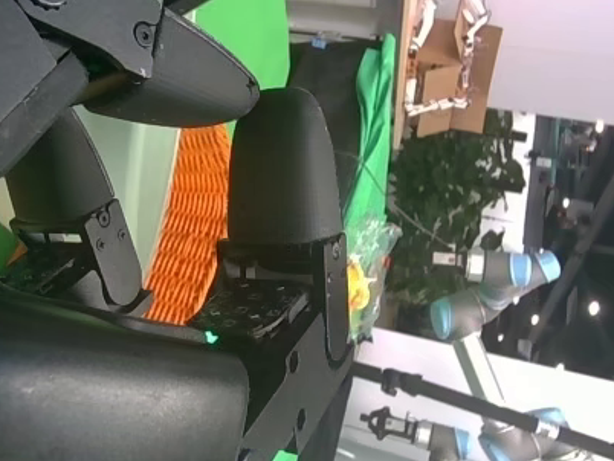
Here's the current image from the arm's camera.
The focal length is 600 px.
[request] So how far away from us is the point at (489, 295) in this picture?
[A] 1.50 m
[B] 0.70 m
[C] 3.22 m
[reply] A
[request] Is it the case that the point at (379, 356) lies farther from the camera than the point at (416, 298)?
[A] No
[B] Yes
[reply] A
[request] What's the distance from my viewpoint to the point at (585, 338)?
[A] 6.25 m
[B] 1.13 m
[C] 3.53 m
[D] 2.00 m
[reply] A
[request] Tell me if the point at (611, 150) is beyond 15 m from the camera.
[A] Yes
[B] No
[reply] B
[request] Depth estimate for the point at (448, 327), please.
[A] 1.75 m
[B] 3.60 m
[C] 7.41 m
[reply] A
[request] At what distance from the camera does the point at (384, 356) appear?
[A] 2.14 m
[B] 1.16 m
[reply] A
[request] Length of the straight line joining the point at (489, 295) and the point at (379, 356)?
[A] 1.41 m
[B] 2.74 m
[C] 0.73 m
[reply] C
